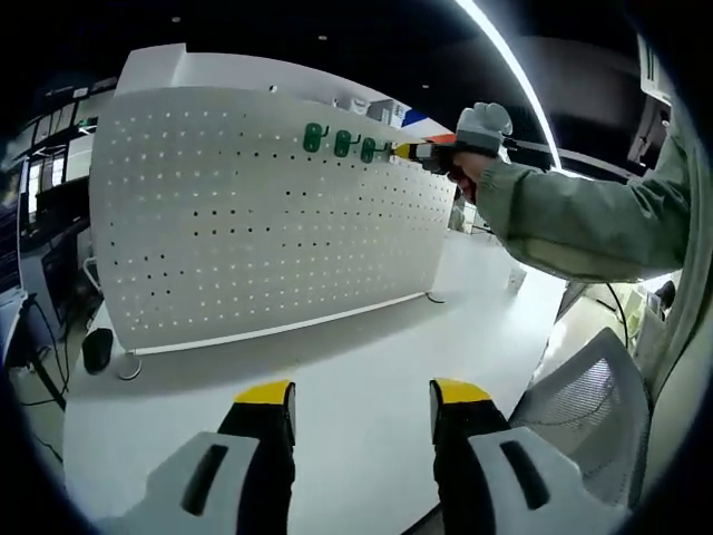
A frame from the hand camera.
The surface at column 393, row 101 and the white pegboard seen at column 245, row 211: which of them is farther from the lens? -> the surface at column 393, row 101
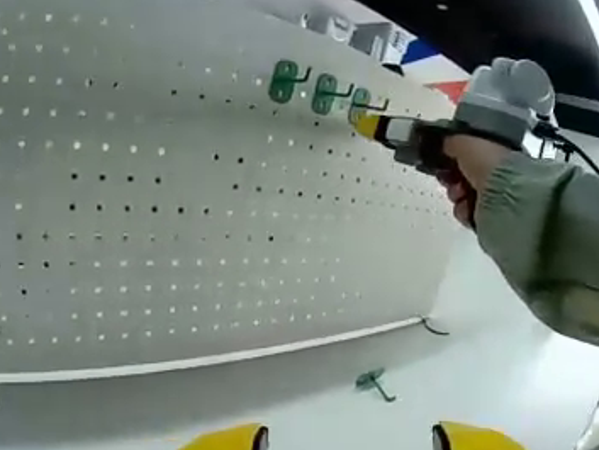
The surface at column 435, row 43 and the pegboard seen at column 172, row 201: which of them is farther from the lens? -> the surface at column 435, row 43
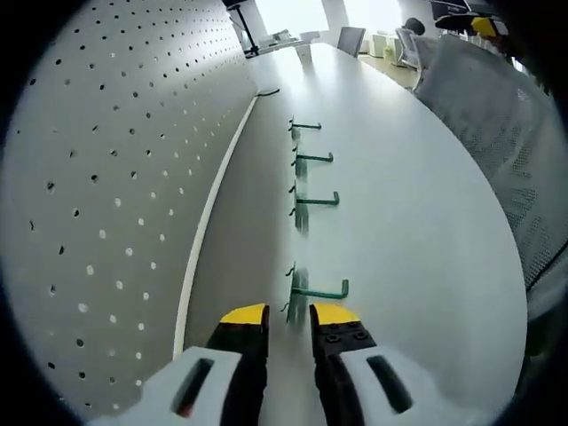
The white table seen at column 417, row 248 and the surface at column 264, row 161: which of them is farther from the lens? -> the surface at column 264, row 161
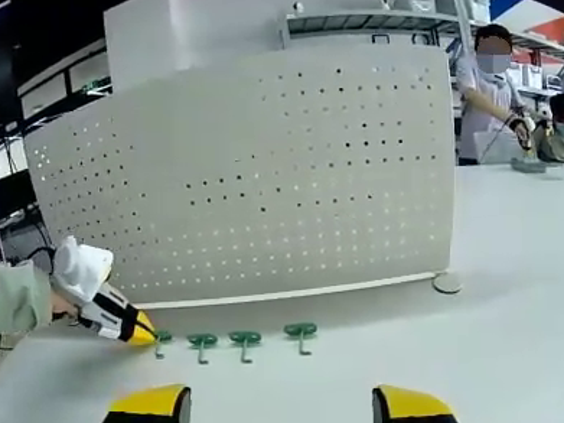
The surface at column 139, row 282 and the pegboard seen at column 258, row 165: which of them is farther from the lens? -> the surface at column 139, row 282
